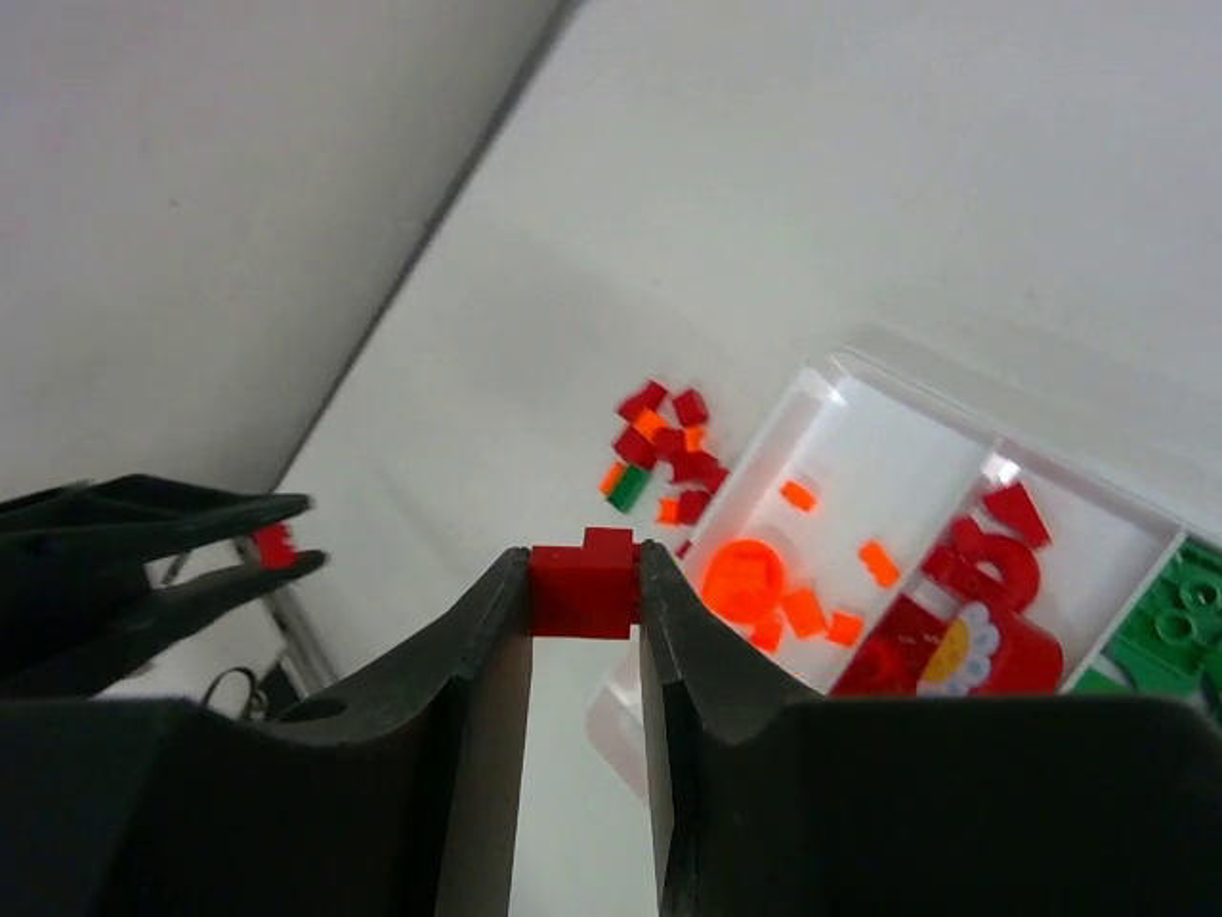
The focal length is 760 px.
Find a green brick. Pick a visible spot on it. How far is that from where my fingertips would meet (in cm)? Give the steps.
Where the fingertips would meet: pixel (588, 562), depth ≈ 14.9 cm
Green brick: pixel (631, 488), depth ≈ 49.2 cm
Forward = object depth - fingertip depth = 49.2 - 14.9 = 34.3 cm
Right of the fingertips ≈ 1.6 cm
Down from the fingertips ≈ -0.4 cm
Total distance = √(forward² + right² + down²) = √(34.3² + 1.6² + (-0.4)²) = 34.3 cm
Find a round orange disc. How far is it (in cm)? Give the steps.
Pixel: (745, 577)
Edges: (709, 563), (778, 597)
Apparent span = √((778 - 709)² + (597 - 563)²) = 77 px
Actual span ≈ 4.3 cm
Distance from the camera = focal length · actual span / apparent span = 760 · 4.3 / 77 = 42.4 cm
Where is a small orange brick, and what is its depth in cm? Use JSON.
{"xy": [791, 488], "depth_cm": 42.5}
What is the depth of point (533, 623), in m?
0.137
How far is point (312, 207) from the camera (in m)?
0.685
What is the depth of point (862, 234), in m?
0.452
